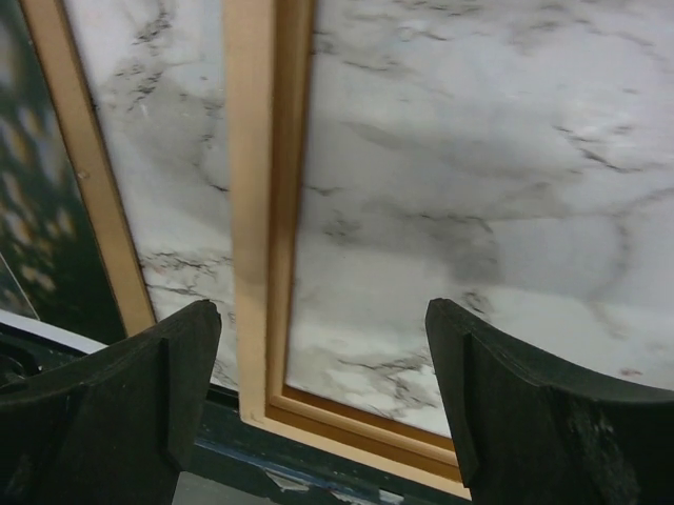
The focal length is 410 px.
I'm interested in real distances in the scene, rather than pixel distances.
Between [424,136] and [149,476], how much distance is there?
12.1 centimetres

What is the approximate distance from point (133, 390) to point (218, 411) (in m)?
0.218

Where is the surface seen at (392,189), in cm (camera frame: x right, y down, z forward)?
(1.9, -2.3, 14.7)

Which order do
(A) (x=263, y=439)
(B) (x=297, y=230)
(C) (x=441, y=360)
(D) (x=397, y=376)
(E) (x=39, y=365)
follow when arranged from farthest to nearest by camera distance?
(E) (x=39, y=365) → (A) (x=263, y=439) → (D) (x=397, y=376) → (B) (x=297, y=230) → (C) (x=441, y=360)

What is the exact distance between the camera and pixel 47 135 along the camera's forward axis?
16.7 cm

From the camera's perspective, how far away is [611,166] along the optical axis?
12.3cm

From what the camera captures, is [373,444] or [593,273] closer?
[593,273]

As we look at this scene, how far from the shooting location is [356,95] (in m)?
0.130

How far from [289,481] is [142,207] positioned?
23.8 cm

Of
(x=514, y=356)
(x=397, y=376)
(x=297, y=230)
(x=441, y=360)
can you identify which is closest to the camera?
(x=514, y=356)

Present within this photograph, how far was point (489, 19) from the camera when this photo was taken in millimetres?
109

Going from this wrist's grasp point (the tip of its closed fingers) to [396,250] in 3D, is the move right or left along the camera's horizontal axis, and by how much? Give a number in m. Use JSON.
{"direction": "right", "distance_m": 0.028}

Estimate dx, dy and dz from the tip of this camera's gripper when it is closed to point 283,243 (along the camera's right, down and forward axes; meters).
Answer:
(-0.017, -0.024, 0.019)

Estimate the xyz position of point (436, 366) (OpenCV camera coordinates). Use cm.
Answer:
(3.5, 4.0, 14.9)

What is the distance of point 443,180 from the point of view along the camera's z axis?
140 millimetres

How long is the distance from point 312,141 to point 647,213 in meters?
0.110

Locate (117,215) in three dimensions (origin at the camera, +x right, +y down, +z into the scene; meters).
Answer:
(-0.101, -0.018, 0.187)

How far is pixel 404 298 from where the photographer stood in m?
0.176

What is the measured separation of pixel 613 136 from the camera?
0.118m

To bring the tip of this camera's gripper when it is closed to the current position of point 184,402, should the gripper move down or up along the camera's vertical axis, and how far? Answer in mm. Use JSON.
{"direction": "down", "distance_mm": 22}

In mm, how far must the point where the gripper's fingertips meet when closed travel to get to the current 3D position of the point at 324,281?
34

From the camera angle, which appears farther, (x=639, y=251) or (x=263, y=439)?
(x=263, y=439)

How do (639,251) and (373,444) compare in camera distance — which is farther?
(373,444)

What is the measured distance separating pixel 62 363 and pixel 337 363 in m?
0.234

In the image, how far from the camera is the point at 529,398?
75 millimetres

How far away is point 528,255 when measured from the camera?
0.484 ft
